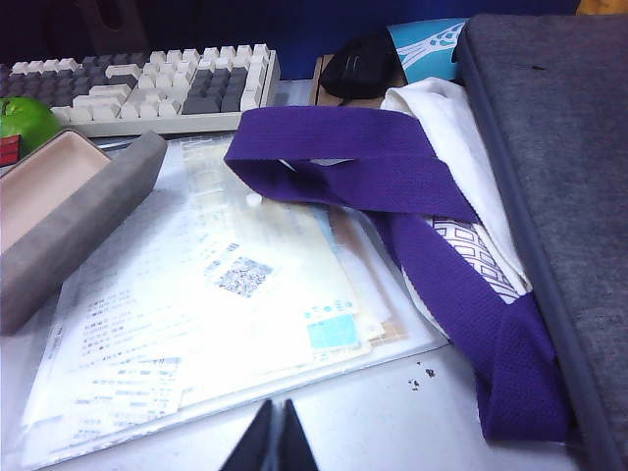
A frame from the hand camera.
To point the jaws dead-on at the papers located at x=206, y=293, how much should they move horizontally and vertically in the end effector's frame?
Aligning the claw with the papers located at x=206, y=293 in the gripper frame takes 6.3 centimeters to the left and 9.1 centimeters down.
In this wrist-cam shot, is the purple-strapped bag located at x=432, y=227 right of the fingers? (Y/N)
Y
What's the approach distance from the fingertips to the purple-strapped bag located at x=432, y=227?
Approximately 15.1 centimeters.
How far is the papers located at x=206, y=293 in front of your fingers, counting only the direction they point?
Roughly 14.9 centimeters ahead of the tips.
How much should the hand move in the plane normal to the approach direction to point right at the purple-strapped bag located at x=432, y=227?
Aligning the claw with the purple-strapped bag located at x=432, y=227 in the gripper frame takes 6.8 centimeters to the right and 4.4 centimeters down.
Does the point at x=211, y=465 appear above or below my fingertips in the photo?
In the photo, the point at x=211, y=465 is below the fingertips.
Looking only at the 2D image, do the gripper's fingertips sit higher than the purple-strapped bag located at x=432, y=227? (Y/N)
N.
